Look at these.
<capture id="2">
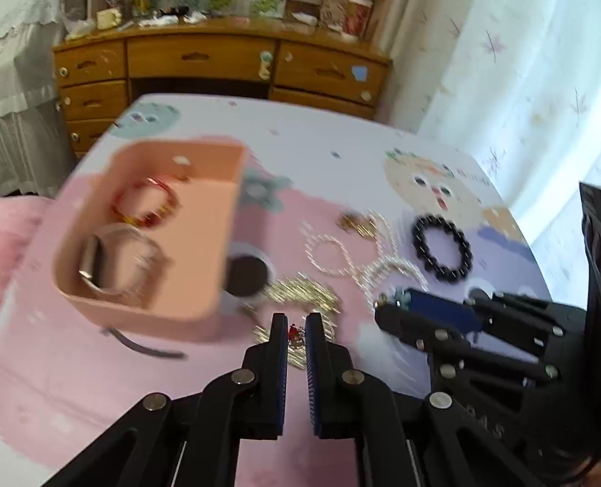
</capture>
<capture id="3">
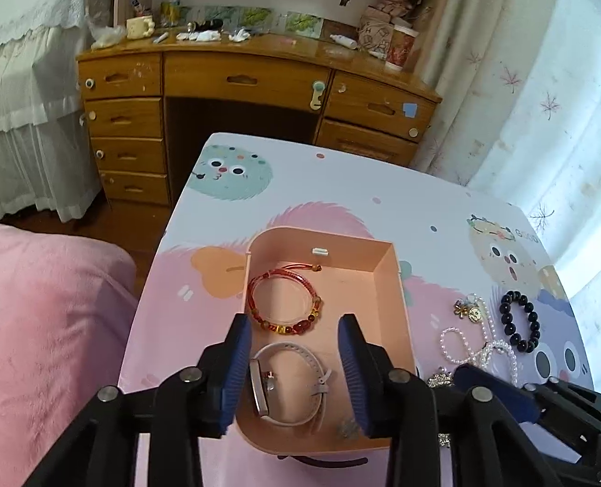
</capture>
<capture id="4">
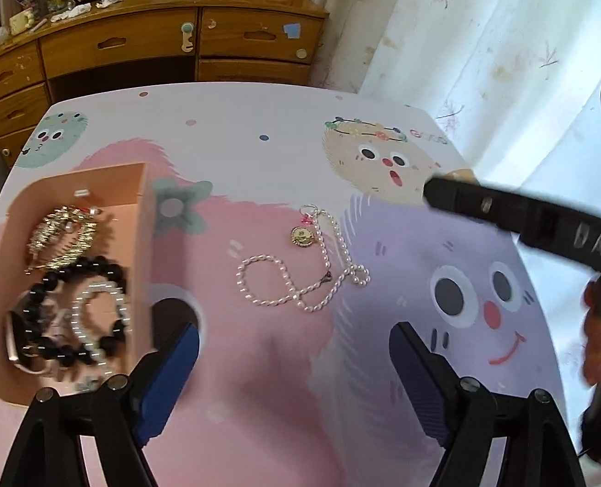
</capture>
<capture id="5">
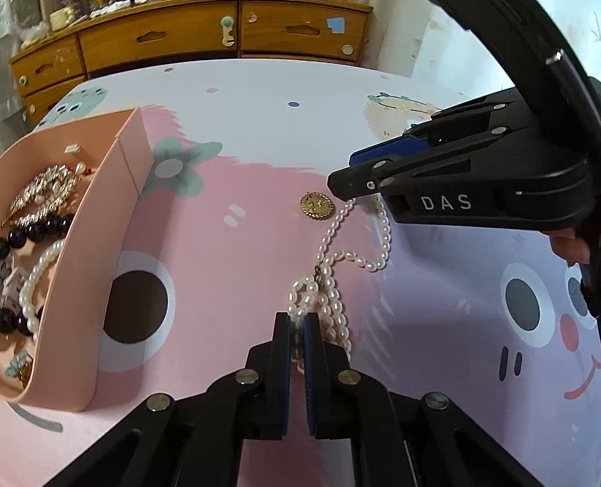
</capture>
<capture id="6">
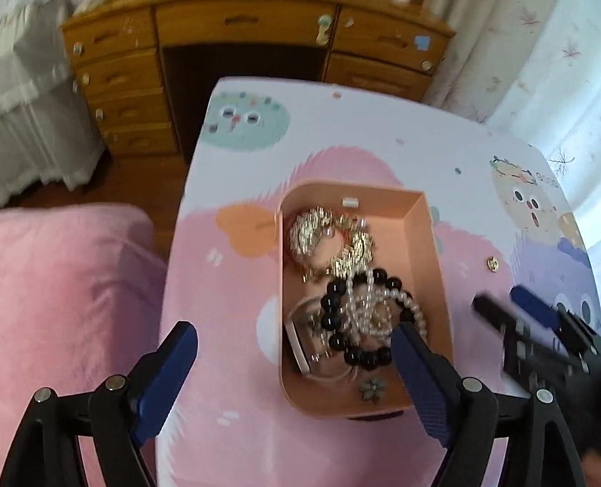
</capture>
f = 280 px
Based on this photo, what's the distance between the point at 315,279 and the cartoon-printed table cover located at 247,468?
The real-world distance between the point at 315,279 and the cartoon-printed table cover located at 247,468 is approximately 6.5 inches.

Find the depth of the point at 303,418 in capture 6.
The estimated depth of the point at 303,418 in capture 6 from the camera is 7.3 inches.

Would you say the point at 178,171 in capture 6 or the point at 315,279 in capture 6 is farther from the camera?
Out of the point at 178,171 in capture 6 and the point at 315,279 in capture 6, the one further from the camera is the point at 178,171 in capture 6.

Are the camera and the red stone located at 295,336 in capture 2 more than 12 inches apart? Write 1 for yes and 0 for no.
0

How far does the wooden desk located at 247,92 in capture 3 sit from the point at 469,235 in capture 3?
The real-world distance between the point at 469,235 in capture 3 and the wooden desk located at 247,92 in capture 3 is approximately 27.0 inches.

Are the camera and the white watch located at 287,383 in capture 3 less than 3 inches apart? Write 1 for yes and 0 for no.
0

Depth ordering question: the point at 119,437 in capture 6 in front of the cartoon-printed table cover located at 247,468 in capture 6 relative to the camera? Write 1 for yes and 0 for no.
1

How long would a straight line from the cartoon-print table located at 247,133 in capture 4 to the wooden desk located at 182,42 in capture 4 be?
distance from the cartoon-print table located at 247,133 in capture 4 to the wooden desk located at 182,42 in capture 4 is roughly 21.9 inches

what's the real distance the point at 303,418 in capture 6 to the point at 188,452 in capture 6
Taking depth into account, the point at 303,418 in capture 6 and the point at 188,452 in capture 6 are 3.7 inches apart.

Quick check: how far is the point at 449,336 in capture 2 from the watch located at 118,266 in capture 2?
Taking depth into account, the point at 449,336 in capture 2 and the watch located at 118,266 in capture 2 are 9.5 inches apart.

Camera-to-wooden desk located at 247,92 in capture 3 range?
The wooden desk located at 247,92 in capture 3 appears at a camera distance of 28.5 inches.

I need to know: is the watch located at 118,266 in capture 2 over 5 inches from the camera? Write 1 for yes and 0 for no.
1

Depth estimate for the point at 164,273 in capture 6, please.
From the lens, the point at 164,273 in capture 6 is about 20.5 inches away.

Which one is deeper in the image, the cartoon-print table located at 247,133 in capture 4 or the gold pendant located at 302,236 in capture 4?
In terms of distance to the camera, between the gold pendant located at 302,236 in capture 4 and the cartoon-print table located at 247,133 in capture 4 the larger belongs to the cartoon-print table.

